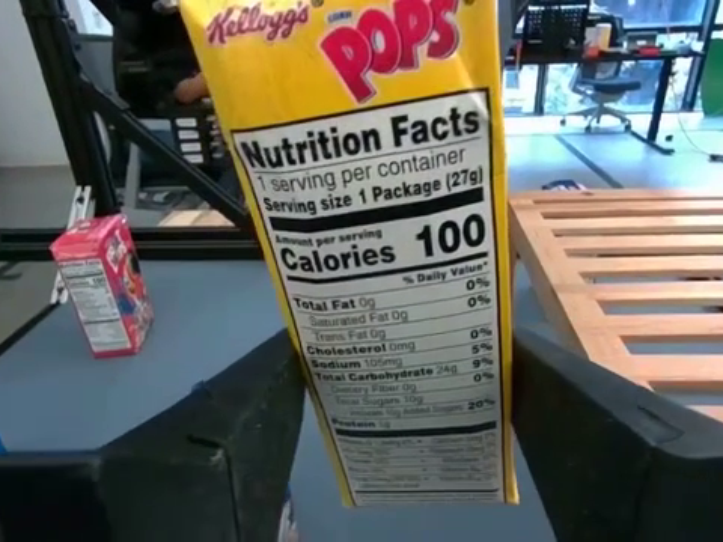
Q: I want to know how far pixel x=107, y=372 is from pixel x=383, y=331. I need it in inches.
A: 17.7
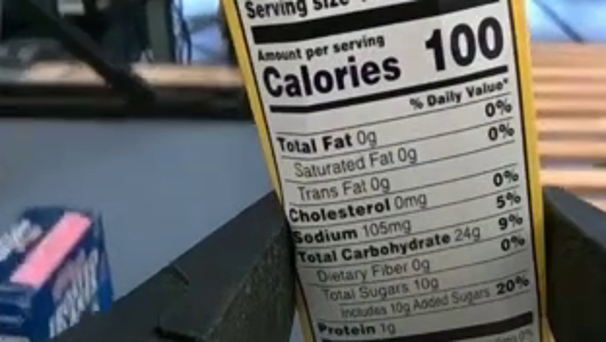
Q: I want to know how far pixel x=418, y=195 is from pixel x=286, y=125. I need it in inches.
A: 0.8
